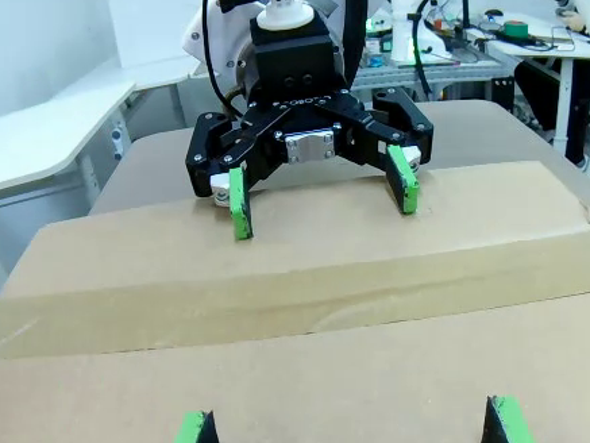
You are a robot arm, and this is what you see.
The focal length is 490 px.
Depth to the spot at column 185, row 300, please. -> About 22.5 cm
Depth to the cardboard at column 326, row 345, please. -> About 17.6 cm
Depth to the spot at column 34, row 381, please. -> About 17.2 cm
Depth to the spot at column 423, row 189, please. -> About 29.3 cm
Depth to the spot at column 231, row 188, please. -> About 26.7 cm
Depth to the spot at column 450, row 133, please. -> About 64.2 cm
